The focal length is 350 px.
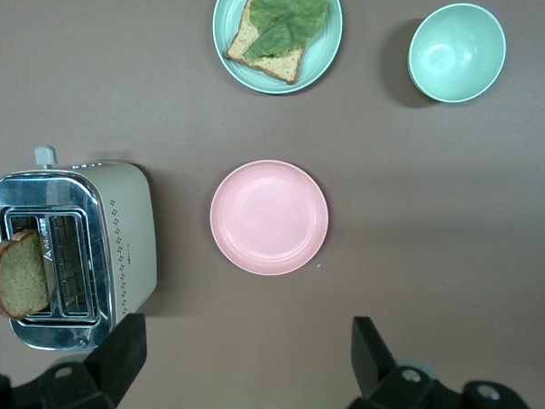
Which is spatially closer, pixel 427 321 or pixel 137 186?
pixel 137 186

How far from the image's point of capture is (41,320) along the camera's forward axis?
473mm

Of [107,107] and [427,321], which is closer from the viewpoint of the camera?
[107,107]

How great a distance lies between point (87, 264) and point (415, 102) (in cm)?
54.3

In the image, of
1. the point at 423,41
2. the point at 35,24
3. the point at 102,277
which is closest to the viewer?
the point at 102,277

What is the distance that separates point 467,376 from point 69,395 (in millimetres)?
742

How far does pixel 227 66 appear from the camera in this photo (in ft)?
1.794

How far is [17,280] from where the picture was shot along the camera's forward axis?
42.9 centimetres

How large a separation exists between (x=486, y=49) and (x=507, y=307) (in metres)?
0.437

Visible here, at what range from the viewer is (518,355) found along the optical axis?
632 mm

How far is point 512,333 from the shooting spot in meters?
0.625

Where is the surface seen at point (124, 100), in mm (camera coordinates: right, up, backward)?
(-250, 175, -585)

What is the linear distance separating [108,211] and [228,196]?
0.203 meters

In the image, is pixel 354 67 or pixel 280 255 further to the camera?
pixel 280 255

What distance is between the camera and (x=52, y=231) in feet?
1.474

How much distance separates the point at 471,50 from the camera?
525 millimetres

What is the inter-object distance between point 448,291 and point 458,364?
0.146 m

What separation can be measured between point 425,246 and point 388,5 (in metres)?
0.396

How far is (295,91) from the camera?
22.42 inches

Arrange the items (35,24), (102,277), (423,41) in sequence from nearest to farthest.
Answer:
1. (102,277)
2. (423,41)
3. (35,24)

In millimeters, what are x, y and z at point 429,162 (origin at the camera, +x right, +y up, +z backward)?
(260, 70, -579)

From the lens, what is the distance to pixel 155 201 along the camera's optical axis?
61.4cm

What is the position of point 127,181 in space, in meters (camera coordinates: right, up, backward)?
(-0.220, 0.034, -0.528)
